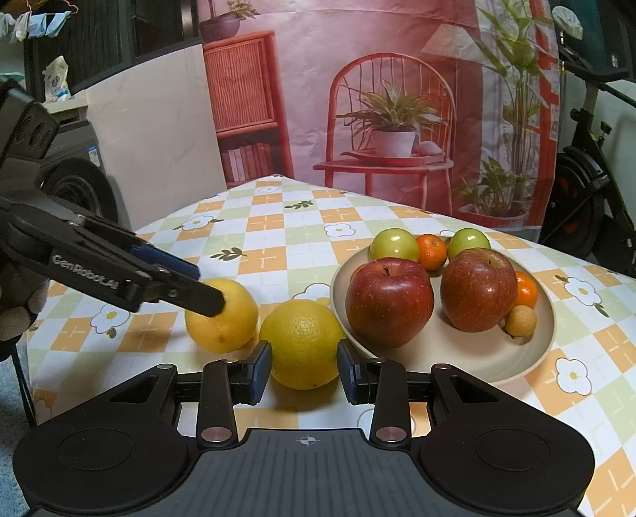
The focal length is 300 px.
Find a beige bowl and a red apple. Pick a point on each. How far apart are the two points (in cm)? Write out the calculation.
Beige bowl: pixel (497, 358), depth ≈ 18.3 cm
Red apple: pixel (389, 302), depth ≈ 17.5 cm
Difference in the image plane ≈ 10.4 cm
Depth difference = 18.3 - 17.5 = 0.8 cm
Total distance = sqrt(difference in the image plane^2 + depth difference^2) = sqrt(10.4^2 + 0.8^2) = 10.4 cm
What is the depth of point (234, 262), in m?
0.346
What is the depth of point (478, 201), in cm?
91.0
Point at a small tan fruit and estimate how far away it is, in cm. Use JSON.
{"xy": [522, 318], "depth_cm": 18.4}
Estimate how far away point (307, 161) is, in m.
0.841
